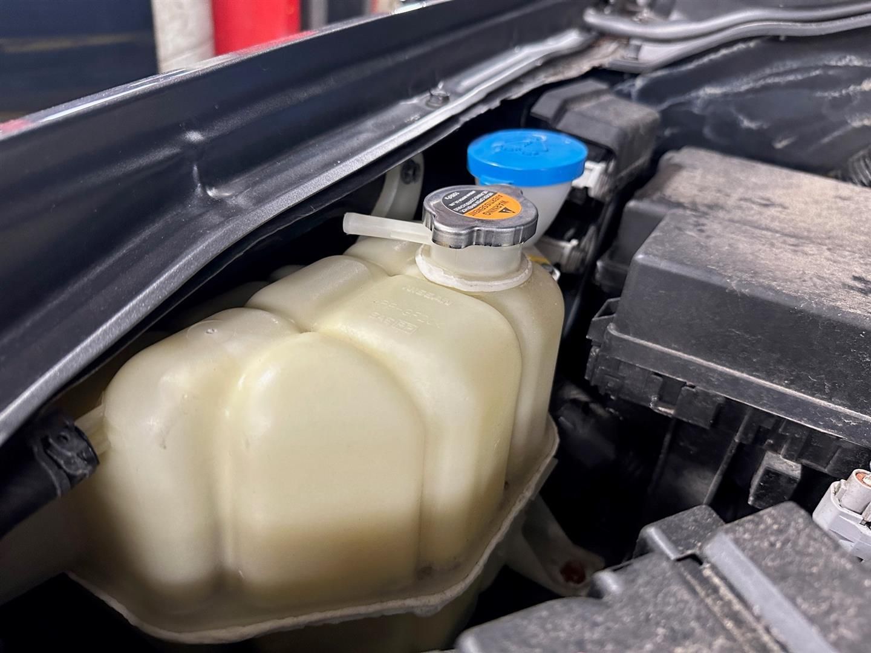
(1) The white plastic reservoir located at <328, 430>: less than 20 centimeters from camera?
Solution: No
